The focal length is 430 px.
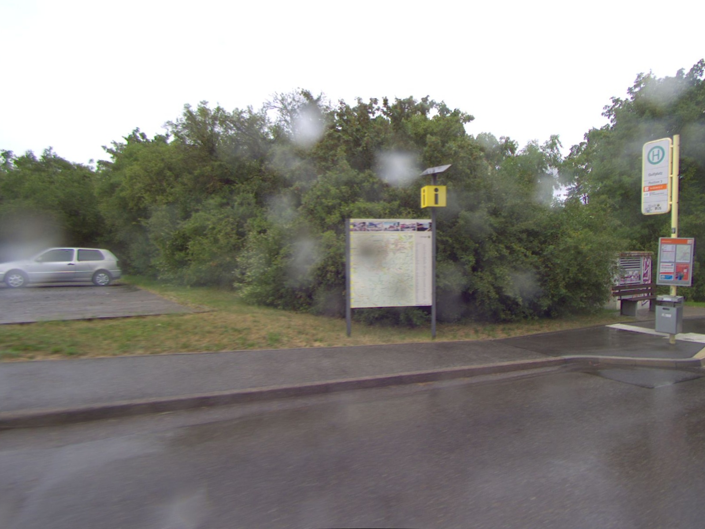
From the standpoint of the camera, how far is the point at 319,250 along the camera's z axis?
8853 millimetres

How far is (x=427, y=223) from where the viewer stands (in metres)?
7.77

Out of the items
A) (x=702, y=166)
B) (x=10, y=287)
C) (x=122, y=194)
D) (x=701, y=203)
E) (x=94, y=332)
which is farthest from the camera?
(x=702, y=166)

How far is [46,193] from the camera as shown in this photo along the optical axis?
74.9 feet

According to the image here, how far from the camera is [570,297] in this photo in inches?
386

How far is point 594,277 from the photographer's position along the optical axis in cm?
966

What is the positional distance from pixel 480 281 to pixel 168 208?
12.0 m

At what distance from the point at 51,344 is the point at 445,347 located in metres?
6.99

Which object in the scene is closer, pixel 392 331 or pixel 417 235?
pixel 417 235

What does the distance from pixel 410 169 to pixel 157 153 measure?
1205 cm

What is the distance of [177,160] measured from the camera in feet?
53.5

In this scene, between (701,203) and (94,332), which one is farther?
(701,203)

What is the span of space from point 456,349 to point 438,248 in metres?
2.20

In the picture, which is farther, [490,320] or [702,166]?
[702,166]

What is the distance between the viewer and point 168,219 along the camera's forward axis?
15543mm

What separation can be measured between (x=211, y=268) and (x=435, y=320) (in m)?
6.98

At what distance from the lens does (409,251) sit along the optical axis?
305 inches

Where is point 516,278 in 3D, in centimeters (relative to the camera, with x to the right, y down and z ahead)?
(362, 31, 941)

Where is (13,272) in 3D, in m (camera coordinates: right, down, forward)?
(-11.39, 0.26, 15.11)

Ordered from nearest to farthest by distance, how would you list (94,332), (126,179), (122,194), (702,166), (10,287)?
(94,332) < (10,287) < (126,179) < (122,194) < (702,166)

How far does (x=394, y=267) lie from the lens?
25.4ft

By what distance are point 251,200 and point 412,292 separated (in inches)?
304

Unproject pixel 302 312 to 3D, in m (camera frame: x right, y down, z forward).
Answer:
(-1.01, 0.95, 9.00)
